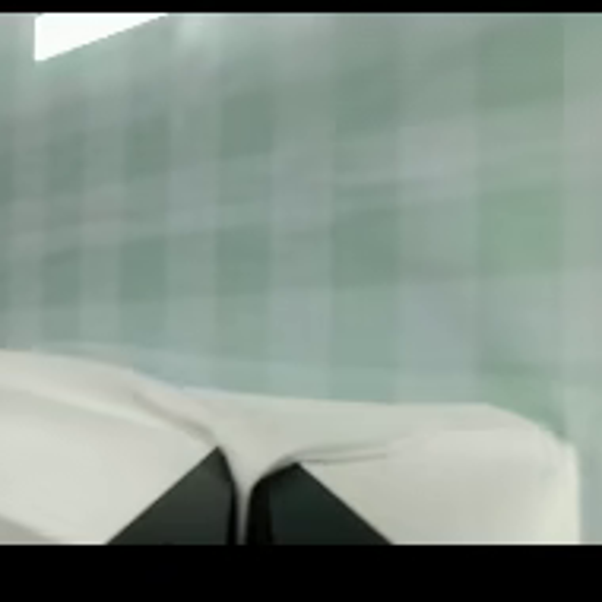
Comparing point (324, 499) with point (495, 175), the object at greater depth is point (495, 175).
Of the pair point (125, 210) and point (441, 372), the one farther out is point (125, 210).
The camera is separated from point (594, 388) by 33.3 centimetres.
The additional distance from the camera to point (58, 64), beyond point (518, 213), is 16.9 centimetres.
